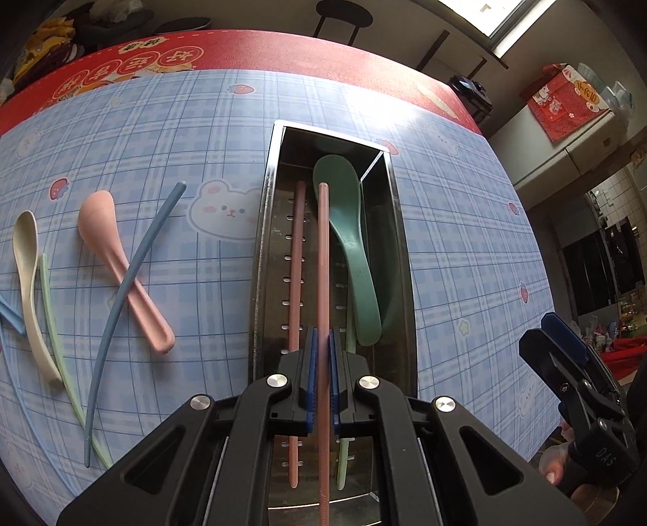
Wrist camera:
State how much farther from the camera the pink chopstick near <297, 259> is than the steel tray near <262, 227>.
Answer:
40mm.
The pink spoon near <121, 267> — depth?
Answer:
125mm.
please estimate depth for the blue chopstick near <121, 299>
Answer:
116mm.
